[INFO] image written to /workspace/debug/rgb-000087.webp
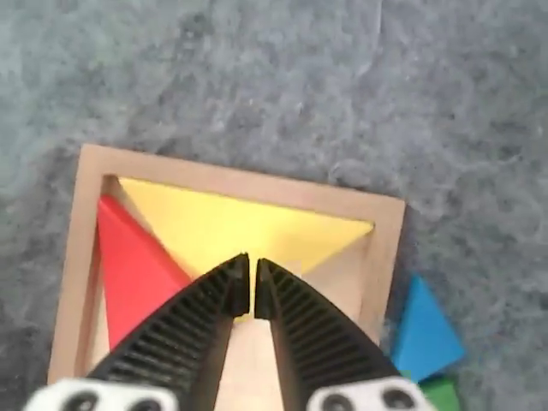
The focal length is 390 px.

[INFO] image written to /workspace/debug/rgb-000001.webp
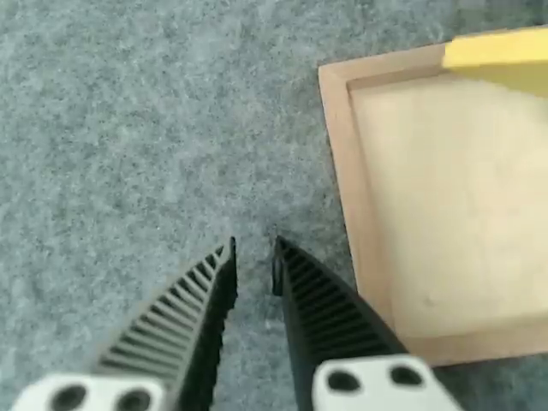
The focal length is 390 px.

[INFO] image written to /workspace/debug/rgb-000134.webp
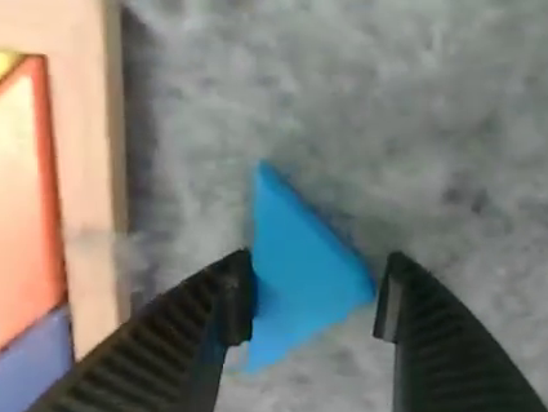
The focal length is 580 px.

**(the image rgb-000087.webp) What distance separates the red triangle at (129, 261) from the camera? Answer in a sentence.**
The range from the camera to the red triangle at (129, 261) is 147 millimeters.

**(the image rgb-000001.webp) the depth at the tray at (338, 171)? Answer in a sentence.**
The distance between the lens and the tray at (338, 171) is 146 millimeters.

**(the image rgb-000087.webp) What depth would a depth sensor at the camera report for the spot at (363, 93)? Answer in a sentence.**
By my estimate, the spot at (363, 93) is 148 millimeters from the camera.

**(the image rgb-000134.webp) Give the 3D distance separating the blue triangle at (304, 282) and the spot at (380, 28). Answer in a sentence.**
The Euclidean distance from the blue triangle at (304, 282) to the spot at (380, 28) measures 49 millimeters.

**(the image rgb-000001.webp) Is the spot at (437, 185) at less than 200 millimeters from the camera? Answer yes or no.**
yes

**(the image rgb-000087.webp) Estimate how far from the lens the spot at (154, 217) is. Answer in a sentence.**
The spot at (154, 217) has a depth from the camera of 147 millimeters.

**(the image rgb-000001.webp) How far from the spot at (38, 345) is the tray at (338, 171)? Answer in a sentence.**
Taking depth into account, the tray at (338, 171) and the spot at (38, 345) are 129 millimeters apart.

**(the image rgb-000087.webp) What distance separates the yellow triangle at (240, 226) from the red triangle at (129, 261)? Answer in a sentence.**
The straight-line distance between the yellow triangle at (240, 226) and the red triangle at (129, 261) is 44 millimeters.

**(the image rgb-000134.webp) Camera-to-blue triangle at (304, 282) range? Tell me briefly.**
The blue triangle at (304, 282) sits 113 millimeters from the camera.

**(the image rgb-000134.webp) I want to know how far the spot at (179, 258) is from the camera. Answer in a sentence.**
The photo places the spot at (179, 258) at a depth of 120 millimeters.

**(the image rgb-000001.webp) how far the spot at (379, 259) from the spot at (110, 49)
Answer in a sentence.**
The spot at (110, 49) lies at a distance from the spot at (379, 259) of about 135 millimeters.

